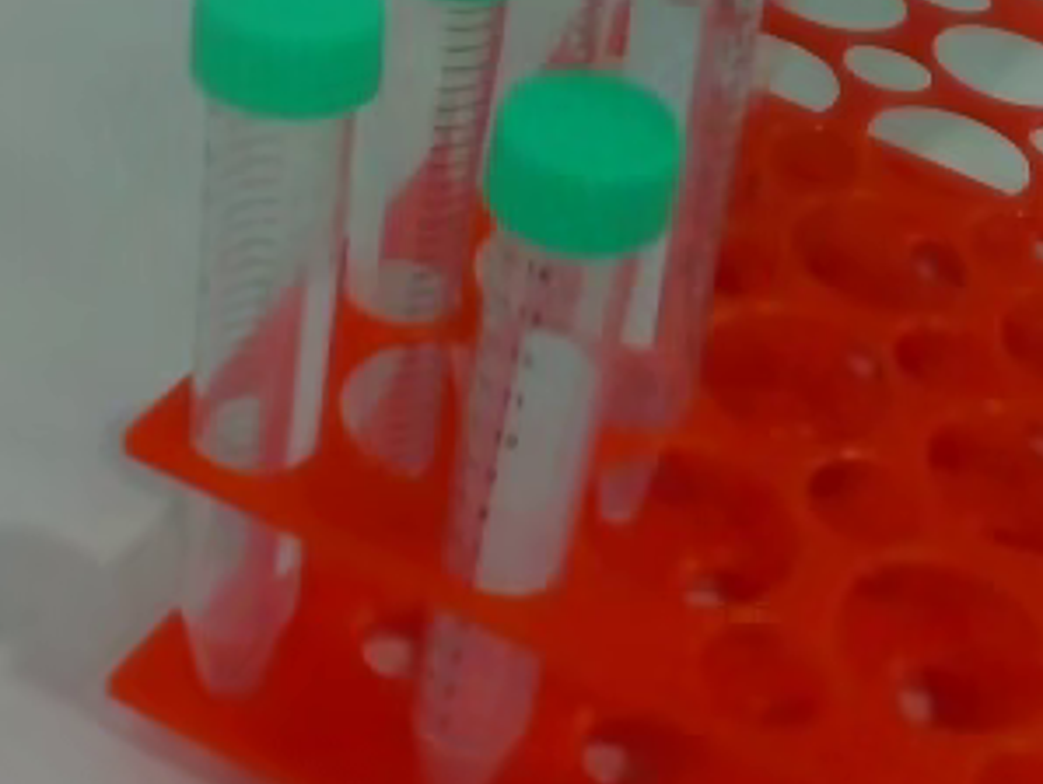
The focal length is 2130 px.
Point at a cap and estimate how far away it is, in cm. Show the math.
Location: (285, 12)
Opposite edges: (194, 33), (383, 33)
Size in the image = 383 - 194 = 189 px
Physical size: about 2.0 cm
Depth = focal length * physical size / size in the image = 2130 * 2.0 / 189 = 22.5 cm
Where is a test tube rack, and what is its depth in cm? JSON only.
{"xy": [1023, 666], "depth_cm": 27.2}
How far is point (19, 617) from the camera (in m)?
0.305
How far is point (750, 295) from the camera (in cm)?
31.9
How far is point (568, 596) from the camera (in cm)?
25.9
